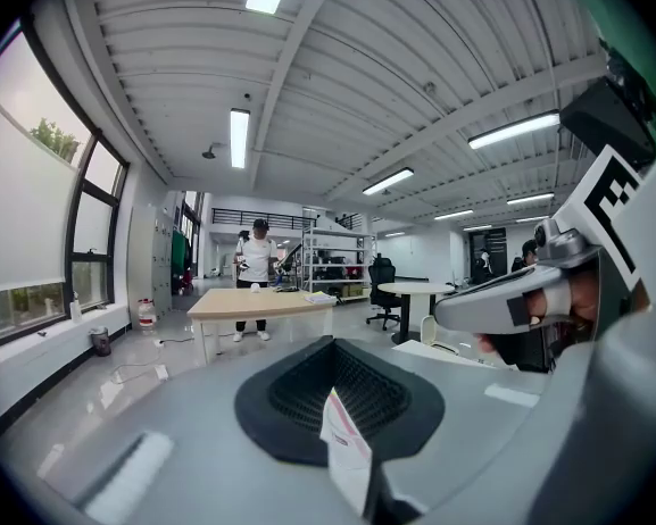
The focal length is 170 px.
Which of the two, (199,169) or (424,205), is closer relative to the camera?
(199,169)

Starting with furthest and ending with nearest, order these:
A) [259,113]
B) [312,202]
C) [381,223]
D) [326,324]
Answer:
1. [381,223]
2. [312,202]
3. [259,113]
4. [326,324]

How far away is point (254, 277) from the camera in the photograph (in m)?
2.045

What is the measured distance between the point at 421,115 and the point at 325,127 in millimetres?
1251

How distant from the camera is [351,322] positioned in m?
2.874

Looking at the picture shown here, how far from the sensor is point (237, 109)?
118.9cm

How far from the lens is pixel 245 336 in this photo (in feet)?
6.956

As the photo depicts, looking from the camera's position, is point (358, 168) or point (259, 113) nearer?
point (259, 113)

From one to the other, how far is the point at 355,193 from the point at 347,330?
3202 mm

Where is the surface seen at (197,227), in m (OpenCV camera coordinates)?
(-3.834, -0.983, 4.264)

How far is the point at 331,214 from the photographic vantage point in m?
5.162

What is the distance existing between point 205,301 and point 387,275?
265.5 centimetres

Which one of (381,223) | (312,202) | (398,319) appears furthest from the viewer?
(381,223)

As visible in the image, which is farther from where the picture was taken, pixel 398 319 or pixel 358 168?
pixel 358 168

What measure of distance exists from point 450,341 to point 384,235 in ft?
12.069

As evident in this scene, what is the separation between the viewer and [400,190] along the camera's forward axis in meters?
3.805

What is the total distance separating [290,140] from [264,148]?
0.475 meters

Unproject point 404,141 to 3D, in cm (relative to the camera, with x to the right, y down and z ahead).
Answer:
(112.2, -178.2, 206.0)

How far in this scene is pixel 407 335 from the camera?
82.71 inches

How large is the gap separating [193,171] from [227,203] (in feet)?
5.078

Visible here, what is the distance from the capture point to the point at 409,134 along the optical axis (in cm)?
192.3

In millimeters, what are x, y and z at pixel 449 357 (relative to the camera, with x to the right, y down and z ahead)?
(380, 303, 434)

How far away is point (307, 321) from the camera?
115.21 inches
